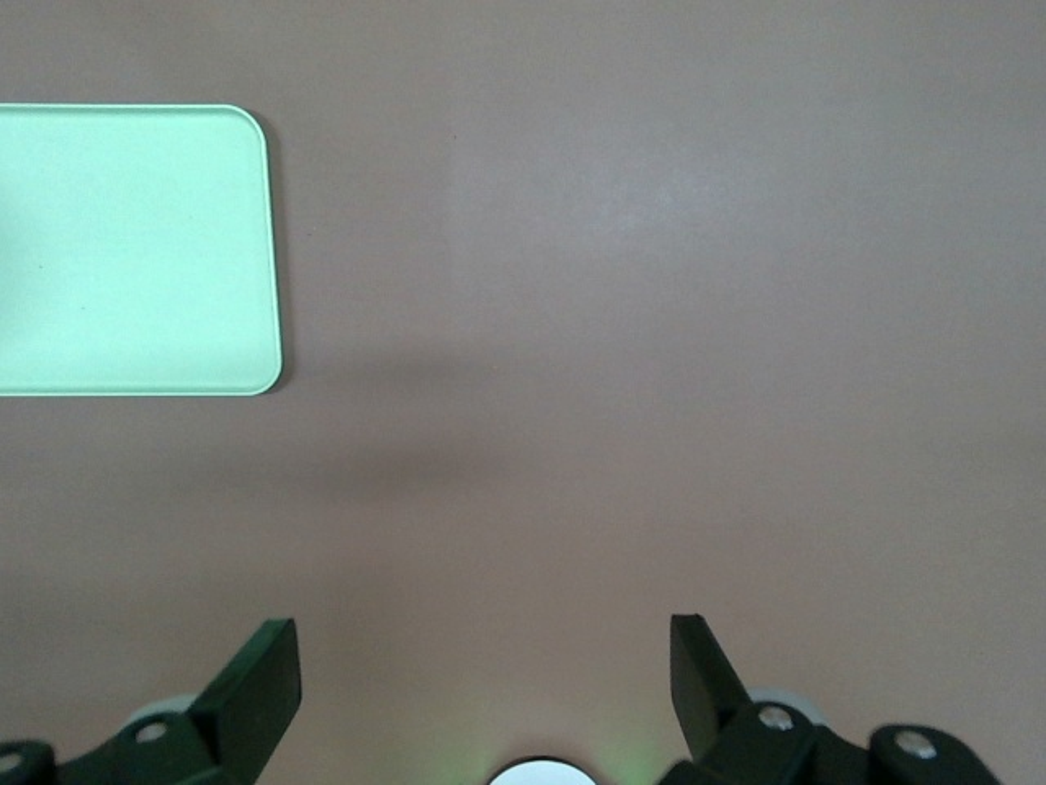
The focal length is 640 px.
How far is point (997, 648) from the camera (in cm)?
68.0
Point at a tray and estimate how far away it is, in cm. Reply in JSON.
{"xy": [133, 246], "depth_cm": 59.1}
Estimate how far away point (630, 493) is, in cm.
64.4
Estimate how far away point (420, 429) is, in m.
0.630
